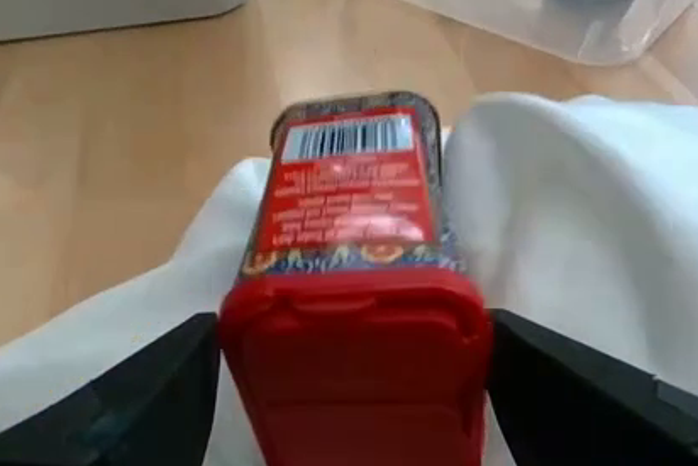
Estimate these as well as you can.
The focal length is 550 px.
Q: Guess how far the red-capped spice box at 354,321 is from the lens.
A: By my estimate, the red-capped spice box at 354,321 is 89 millimeters from the camera.
